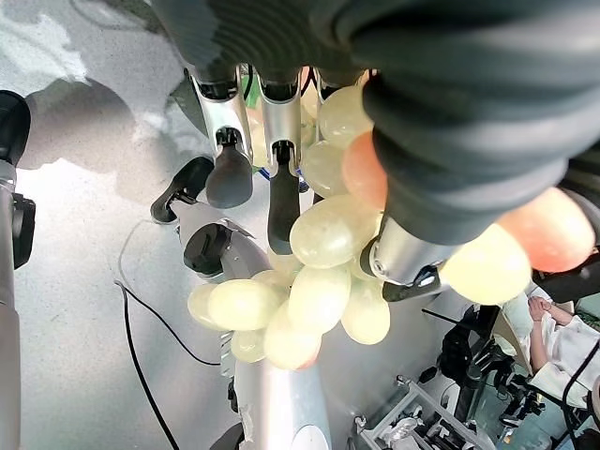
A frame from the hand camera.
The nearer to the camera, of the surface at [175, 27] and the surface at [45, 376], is the surface at [175, 27].
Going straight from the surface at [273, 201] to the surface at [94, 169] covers 27.6 inches.
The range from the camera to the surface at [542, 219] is 3.6 inches.
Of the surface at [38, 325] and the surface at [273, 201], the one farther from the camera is the surface at [38, 325].
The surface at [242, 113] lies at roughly 4.8 inches from the camera.
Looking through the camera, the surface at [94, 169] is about 25.5 inches away.
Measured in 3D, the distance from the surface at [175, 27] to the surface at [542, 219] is 4.6 inches.
